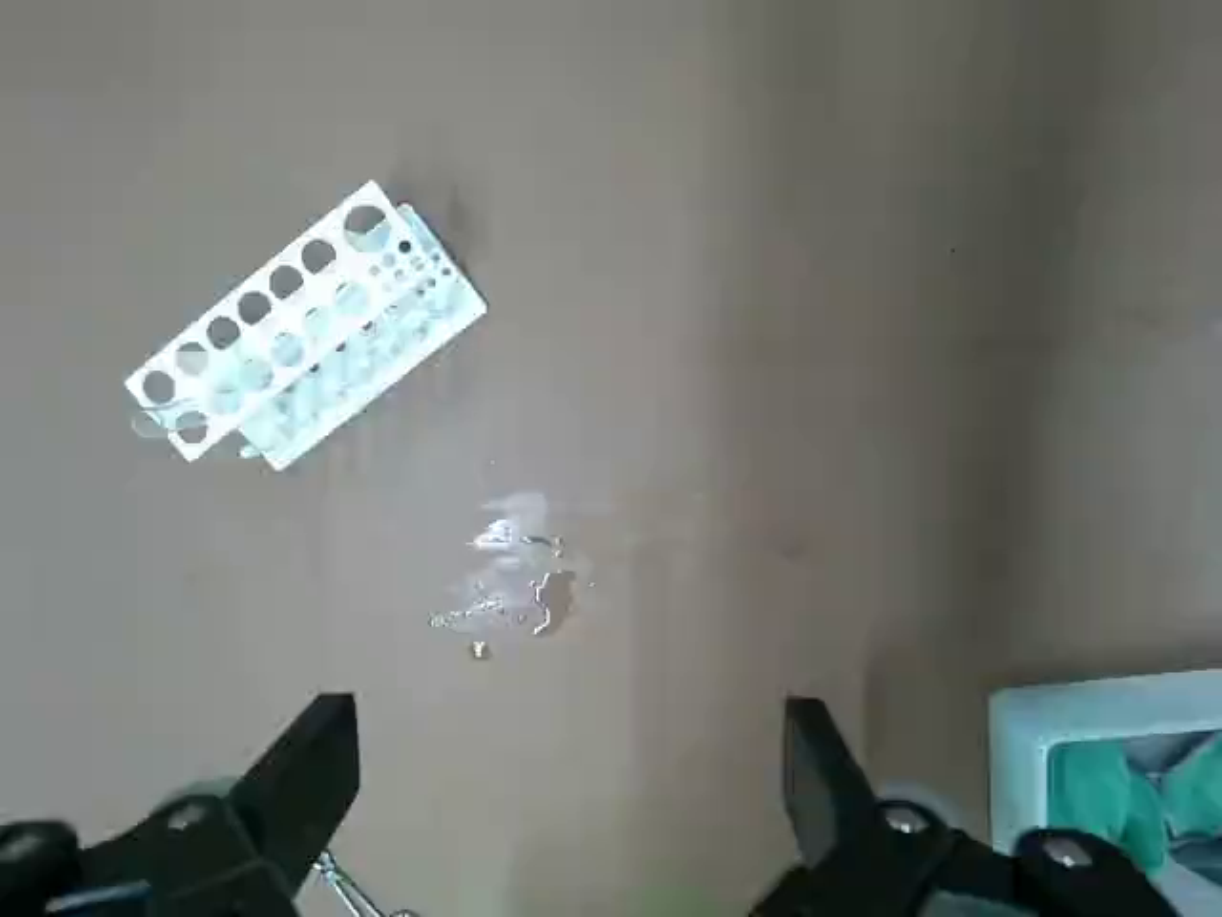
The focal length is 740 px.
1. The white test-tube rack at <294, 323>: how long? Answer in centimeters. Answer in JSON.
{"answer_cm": 24.0}
